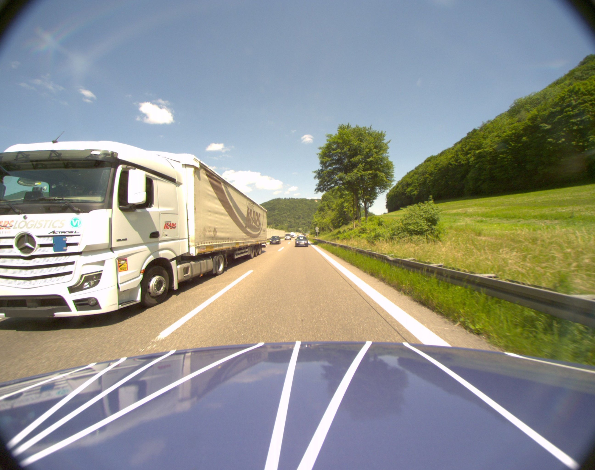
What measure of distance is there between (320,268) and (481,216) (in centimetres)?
2491

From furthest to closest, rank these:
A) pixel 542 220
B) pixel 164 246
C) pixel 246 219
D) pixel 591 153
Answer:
1. pixel 591 153
2. pixel 542 220
3. pixel 246 219
4. pixel 164 246

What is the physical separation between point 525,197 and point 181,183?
5062 centimetres

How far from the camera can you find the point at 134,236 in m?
4.23

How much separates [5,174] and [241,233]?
787cm

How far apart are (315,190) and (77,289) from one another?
30746 millimetres

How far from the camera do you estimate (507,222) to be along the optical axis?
1920cm

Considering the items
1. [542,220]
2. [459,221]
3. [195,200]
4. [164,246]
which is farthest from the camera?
[459,221]

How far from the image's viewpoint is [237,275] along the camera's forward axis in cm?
888

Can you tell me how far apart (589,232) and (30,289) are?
23724mm

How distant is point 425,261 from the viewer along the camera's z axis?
649cm

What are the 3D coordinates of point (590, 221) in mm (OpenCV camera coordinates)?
(19967, -1117, 14322)

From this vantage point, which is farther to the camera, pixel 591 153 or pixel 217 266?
pixel 591 153

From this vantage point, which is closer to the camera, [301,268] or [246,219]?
[301,268]

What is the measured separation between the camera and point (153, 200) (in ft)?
15.9

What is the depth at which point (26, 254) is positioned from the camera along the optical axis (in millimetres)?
3624

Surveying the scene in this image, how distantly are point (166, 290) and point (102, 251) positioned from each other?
188cm

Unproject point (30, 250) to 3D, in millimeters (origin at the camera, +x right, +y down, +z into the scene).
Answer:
(-4508, 229, 3513)

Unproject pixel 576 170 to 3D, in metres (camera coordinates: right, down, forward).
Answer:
(64.69, -15.54, 48.55)

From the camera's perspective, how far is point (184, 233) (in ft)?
19.4

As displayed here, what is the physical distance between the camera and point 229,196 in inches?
376

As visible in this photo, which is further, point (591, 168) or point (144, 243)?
point (591, 168)

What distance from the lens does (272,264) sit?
12225 mm
